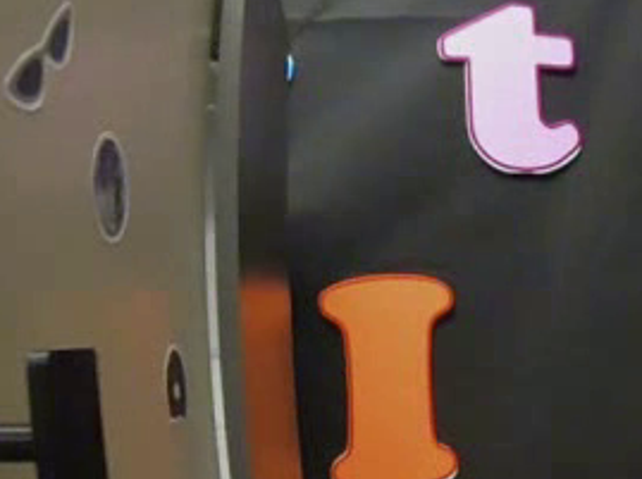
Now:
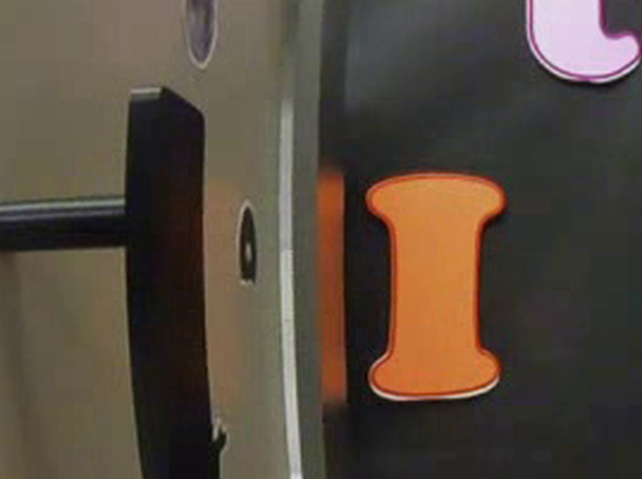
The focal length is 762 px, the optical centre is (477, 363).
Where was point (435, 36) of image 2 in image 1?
[377, 137]
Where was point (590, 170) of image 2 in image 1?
[536, 261]
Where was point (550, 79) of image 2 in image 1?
[491, 173]
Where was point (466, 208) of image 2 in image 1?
[416, 307]
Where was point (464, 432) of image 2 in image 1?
out of view
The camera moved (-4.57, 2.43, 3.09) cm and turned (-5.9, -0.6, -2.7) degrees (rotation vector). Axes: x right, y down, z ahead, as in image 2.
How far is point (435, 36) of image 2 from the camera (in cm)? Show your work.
Match in image 1: (377, 137)
Lens distortion: too large to triangulate
Estimated depth ≈ 84.1 cm
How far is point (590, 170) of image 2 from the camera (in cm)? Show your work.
Match in image 1: (536, 261)
Lens distortion: too large to triangulate
Estimated depth ≈ 89.5 cm
